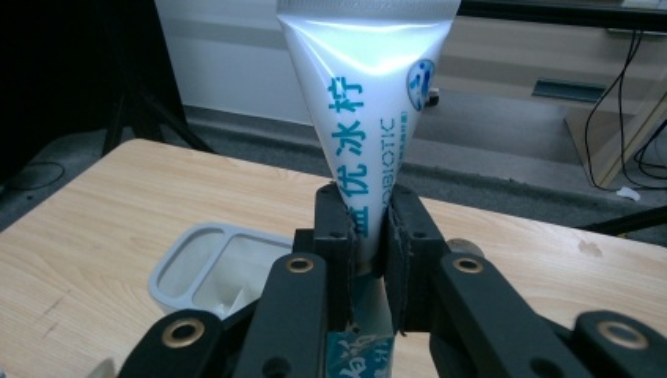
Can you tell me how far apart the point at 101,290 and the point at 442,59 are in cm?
125.5

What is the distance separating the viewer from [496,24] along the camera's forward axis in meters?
1.135

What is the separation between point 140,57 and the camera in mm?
1262

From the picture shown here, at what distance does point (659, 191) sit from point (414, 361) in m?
1.622

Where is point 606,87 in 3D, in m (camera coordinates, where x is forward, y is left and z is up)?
(1.143, -0.927, 0.346)

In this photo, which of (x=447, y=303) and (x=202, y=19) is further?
(x=202, y=19)

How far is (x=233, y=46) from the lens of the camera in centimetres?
142.6

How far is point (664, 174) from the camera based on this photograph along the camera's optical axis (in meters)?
1.382

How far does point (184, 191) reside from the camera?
1.567 feet

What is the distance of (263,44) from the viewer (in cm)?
138.2

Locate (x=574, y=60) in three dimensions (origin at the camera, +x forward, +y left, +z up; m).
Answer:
(1.128, -0.810, 0.431)

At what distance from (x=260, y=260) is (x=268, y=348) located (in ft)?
0.804

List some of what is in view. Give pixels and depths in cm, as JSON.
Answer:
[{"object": "tube", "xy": [364, 111], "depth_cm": 7.8}]

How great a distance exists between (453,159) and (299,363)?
61.66 inches

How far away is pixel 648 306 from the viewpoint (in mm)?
351

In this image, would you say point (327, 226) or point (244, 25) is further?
point (244, 25)

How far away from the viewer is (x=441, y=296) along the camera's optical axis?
6.9 cm

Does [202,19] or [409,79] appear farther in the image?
[202,19]
